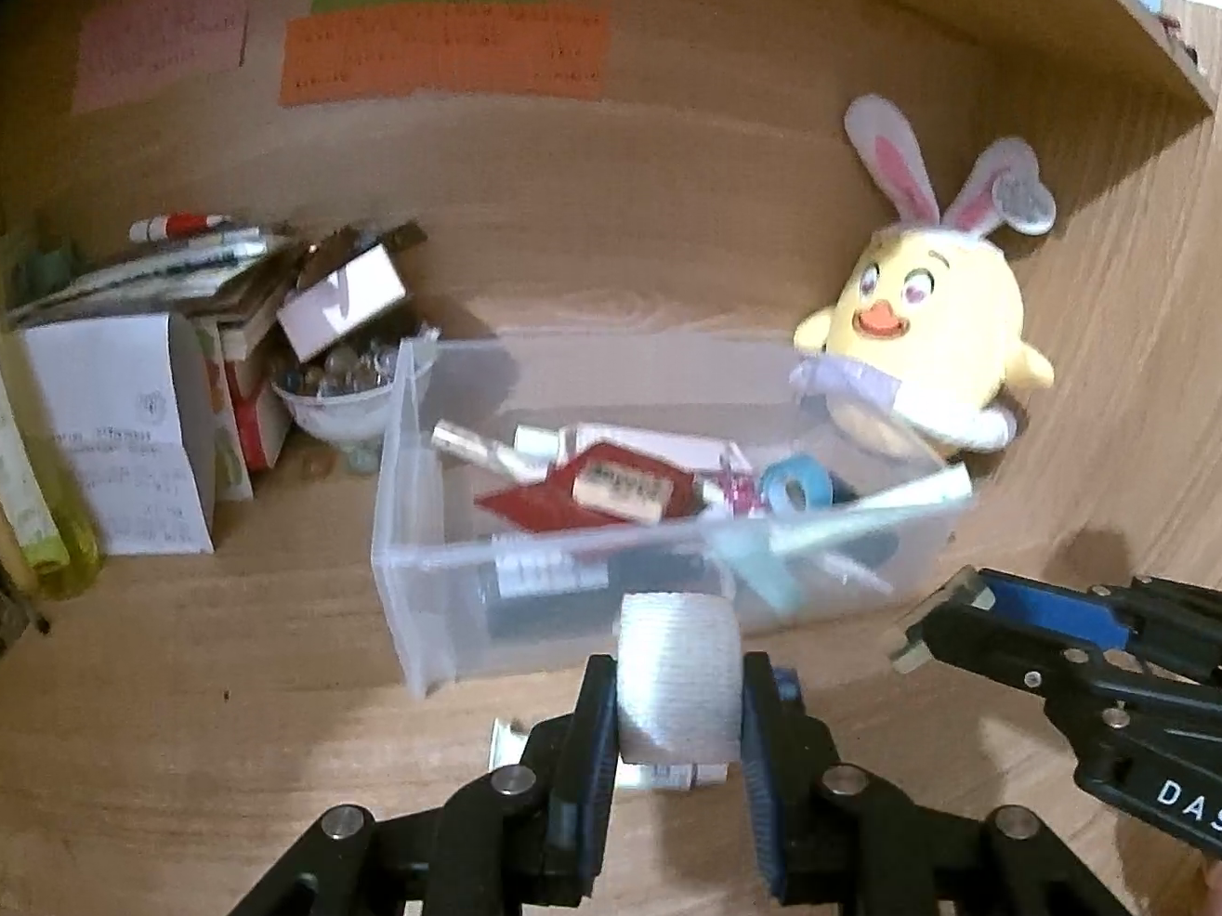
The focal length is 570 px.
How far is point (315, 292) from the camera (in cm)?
24.6
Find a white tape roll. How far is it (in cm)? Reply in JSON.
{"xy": [678, 642], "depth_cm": 11.3}
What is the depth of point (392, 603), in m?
0.17
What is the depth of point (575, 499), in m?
0.24
